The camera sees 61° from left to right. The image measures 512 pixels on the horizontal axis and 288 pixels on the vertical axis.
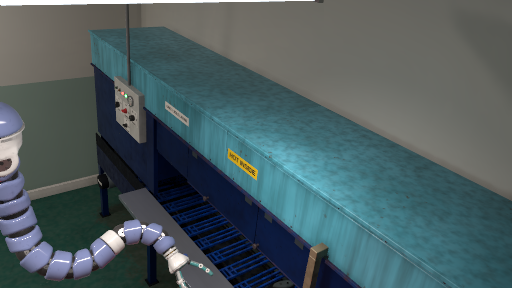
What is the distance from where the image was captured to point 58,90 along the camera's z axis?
370.3cm

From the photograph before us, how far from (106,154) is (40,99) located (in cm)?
81.5

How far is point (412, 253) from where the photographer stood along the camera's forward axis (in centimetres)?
126.1

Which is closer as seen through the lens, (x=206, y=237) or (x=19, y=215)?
(x=19, y=215)

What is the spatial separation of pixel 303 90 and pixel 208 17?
1.03 m

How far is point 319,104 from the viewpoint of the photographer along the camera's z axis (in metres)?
2.28

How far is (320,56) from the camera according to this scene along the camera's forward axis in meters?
2.25

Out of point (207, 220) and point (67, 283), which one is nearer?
point (207, 220)

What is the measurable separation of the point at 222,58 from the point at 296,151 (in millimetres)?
1293

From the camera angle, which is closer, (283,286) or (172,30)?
(283,286)

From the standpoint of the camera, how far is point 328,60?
2.21m

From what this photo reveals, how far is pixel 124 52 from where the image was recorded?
2.75m

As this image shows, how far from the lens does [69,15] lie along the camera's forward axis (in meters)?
3.51

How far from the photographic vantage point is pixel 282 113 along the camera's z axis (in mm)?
2117

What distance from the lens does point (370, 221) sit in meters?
1.39

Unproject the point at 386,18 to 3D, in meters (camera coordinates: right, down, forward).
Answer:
(0.568, -0.546, 1.892)

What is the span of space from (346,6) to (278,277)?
1.48 m

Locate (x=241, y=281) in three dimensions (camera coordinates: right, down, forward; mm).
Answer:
(-81, 767, 2426)

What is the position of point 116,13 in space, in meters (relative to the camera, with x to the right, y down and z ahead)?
(-1.195, -1.118, 3.728)

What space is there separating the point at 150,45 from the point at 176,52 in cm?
22.1

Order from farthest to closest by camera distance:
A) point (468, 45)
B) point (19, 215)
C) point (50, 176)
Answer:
1. point (50, 176)
2. point (468, 45)
3. point (19, 215)

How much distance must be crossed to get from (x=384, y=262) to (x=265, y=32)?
1614mm

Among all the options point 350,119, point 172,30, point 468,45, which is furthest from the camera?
point 172,30
